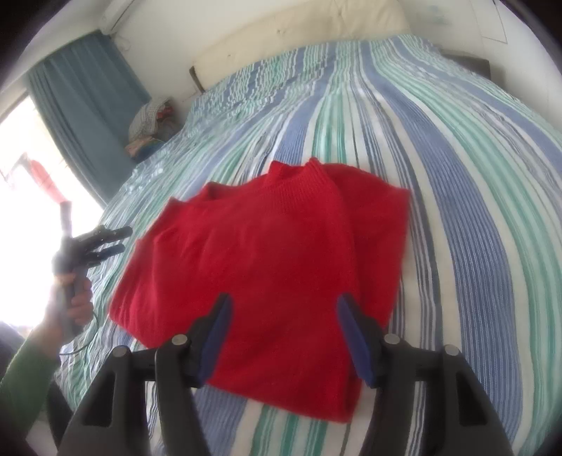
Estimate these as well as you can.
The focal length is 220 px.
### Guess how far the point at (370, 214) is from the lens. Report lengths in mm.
Somewhere near 158 mm.

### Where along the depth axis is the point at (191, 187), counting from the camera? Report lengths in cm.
About 39 cm from the camera.

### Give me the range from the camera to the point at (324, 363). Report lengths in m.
Looks like 0.11 m.

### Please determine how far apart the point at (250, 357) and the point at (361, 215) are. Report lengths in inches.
It comes to 5 in.

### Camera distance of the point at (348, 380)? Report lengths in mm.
The point at (348, 380) sits about 102 mm away.

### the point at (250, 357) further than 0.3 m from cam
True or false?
false

